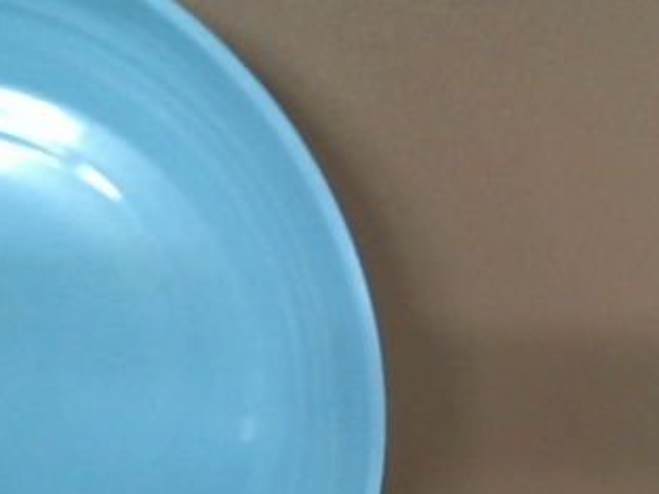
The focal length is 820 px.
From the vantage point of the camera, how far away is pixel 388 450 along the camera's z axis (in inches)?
7.26

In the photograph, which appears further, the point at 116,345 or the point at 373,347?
the point at 116,345

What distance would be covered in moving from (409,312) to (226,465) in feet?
0.176

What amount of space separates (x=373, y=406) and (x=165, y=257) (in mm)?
57

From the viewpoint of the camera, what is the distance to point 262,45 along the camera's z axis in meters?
0.186

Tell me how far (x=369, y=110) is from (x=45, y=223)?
75 millimetres

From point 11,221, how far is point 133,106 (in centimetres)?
3.8

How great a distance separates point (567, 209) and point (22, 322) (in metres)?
0.123

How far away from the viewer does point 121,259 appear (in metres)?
0.187

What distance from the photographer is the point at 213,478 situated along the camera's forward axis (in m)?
0.186

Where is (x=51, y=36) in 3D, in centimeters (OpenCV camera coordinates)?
(-5.7, -4.3, 18.2)

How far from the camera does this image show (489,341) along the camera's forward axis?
0.592 ft

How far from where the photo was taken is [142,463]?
0.188m

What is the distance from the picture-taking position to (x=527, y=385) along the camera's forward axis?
17.9 cm

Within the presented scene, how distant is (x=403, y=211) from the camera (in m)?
0.182

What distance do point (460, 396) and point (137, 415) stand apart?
0.072 meters

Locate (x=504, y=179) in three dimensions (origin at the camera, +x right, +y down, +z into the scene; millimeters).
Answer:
(39, -15, 179)

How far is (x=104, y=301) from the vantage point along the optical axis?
0.188 metres

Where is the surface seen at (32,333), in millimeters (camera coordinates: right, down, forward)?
(-65, 19, 190)
